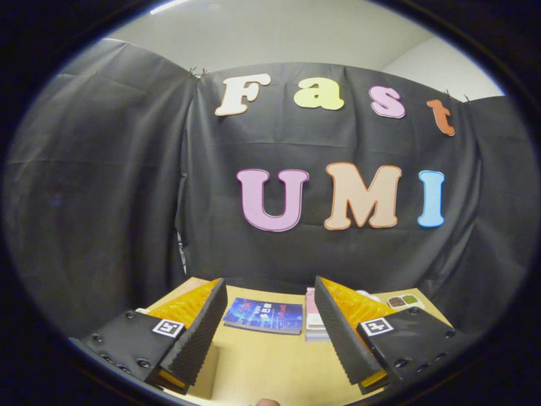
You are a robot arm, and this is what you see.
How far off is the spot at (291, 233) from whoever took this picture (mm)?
807 mm.
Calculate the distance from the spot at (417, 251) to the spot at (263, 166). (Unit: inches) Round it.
35 in.
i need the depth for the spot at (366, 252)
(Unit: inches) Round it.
29 in.
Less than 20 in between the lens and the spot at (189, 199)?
Nope.
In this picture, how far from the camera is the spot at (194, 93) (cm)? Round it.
89 cm.
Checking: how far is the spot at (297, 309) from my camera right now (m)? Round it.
0.53 m.
